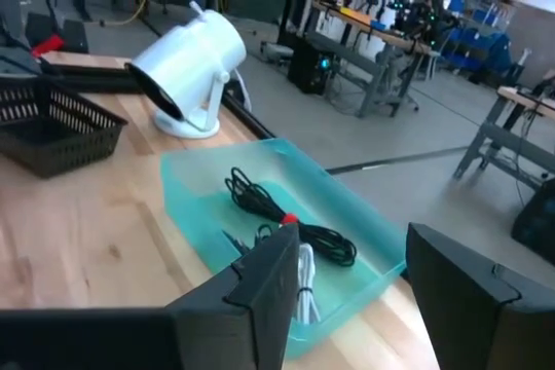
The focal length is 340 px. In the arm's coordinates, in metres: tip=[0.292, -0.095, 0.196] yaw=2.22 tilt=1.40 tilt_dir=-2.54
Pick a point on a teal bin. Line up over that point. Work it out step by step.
Teal bin: pixel (306, 191)
Where the gripper would land: below the picture
Gap right in the picture: about 0.009 m
Gap up in the picture: about 0.323 m
Picture right, in the arm's axes = (cos(yaw), sin(yaw)) = (cos(2.22), sin(2.22)) = (-0.605, 0.797)
Picture up, in the arm's axes = (-sin(yaw), cos(yaw)) = (-0.797, -0.605)
Move = gap right * picture right + gap up * picture up = 0.009 * (-0.605, 0.797) + 0.323 * (-0.797, -0.605) = (-0.263, -0.188) m
New position = tip + move = (0.292, -0.095) + (-0.263, -0.188) = (0.029, -0.283) m
Length of the move = sqrt((-0.263)^2 + (-0.188)^2) = 0.323 m
Lined up before moving (within 0.02 m)? 0.323 >= 0.02, so no
